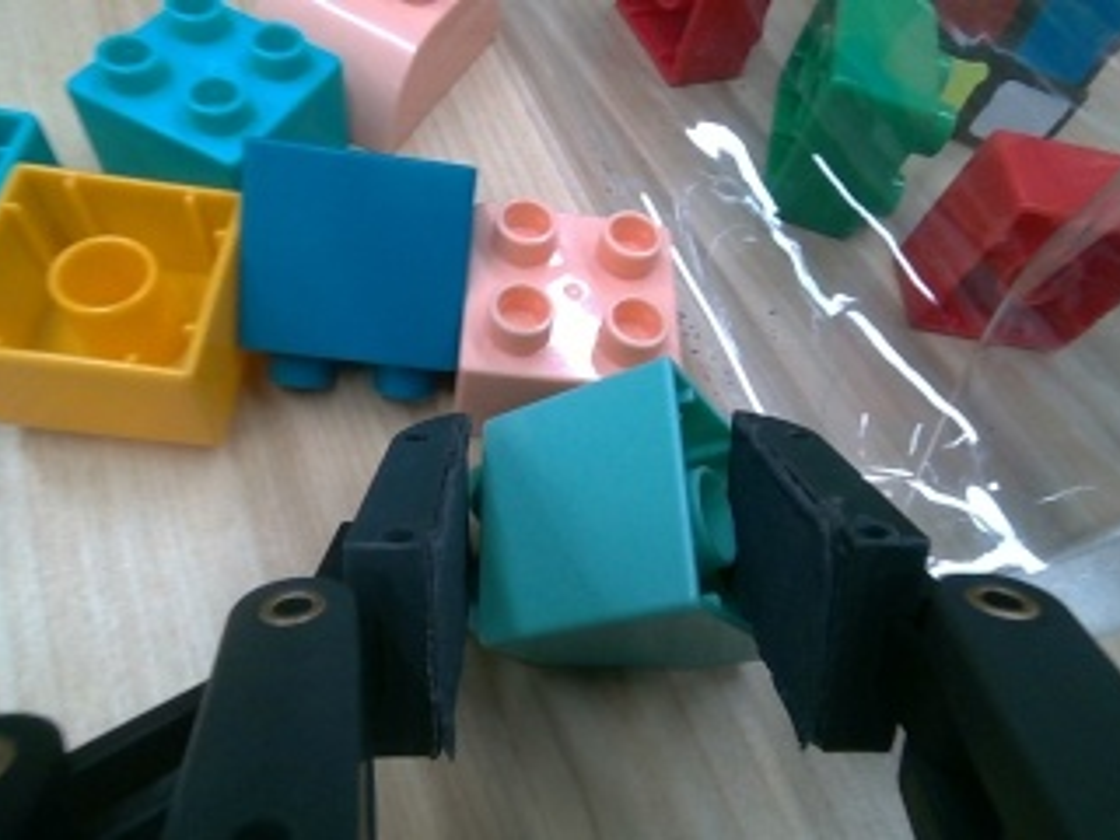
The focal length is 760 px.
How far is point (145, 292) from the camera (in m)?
0.10
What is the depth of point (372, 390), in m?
0.12
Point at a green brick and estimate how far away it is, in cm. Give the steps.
Position in the image: (852, 106)
Edge pixels: (775, 119), (957, 119)
Span in pixels = 957 - 775 = 182 px
Physical span: about 3.3 cm
Depth = focal length * physical span / span in pixels = 760 * 3.3 / 182 = 13.8 cm
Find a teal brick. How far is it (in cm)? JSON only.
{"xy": [593, 516], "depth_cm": 8.0}
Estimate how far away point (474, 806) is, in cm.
9.5
